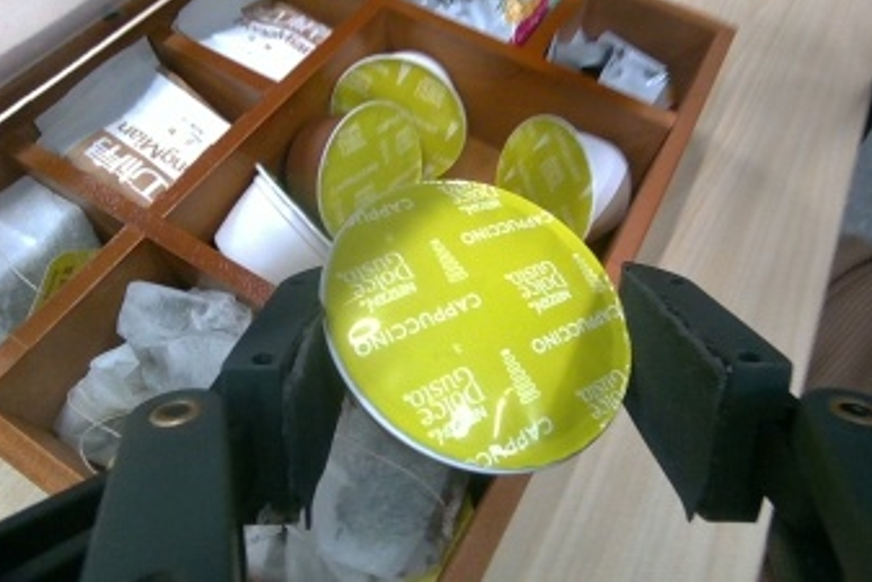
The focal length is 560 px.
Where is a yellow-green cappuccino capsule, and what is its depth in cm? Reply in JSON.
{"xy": [474, 324], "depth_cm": 8.7}
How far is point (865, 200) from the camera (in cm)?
112.6
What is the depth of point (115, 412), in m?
0.153
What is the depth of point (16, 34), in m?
0.169
